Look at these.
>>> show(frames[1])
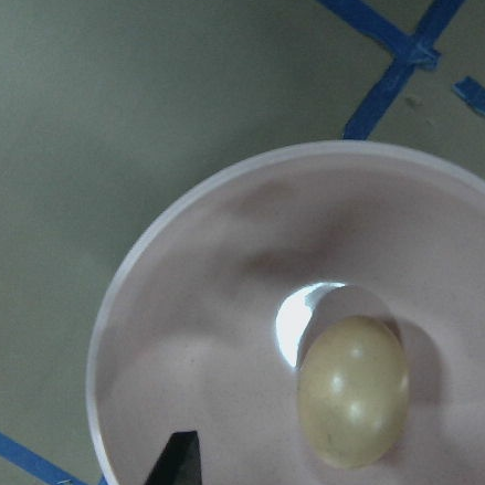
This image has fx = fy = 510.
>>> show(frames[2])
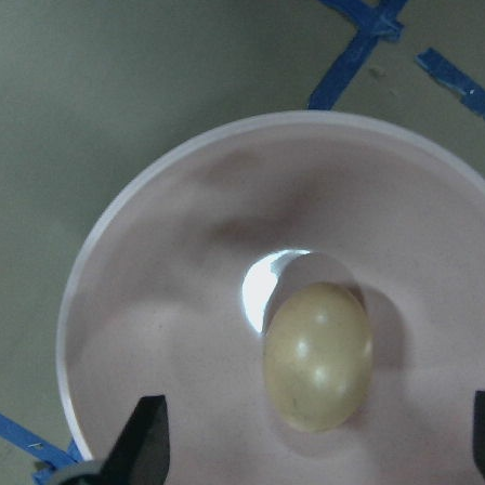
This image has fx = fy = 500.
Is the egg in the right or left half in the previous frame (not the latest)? right
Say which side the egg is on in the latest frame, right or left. right
